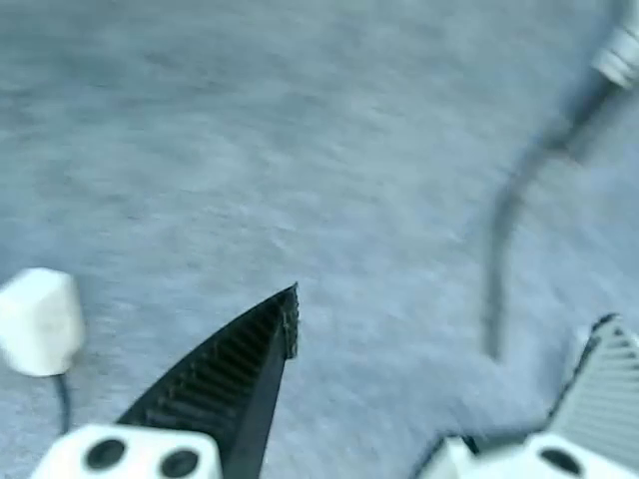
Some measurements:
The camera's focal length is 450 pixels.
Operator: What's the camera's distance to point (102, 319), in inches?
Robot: 9.5 in
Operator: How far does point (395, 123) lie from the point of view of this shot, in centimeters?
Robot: 19.1 cm
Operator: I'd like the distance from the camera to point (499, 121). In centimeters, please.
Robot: 18.9 cm
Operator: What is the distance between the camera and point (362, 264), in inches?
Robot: 8.6 in
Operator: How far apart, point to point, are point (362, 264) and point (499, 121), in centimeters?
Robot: 8.7 cm
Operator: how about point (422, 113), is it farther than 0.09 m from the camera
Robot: yes
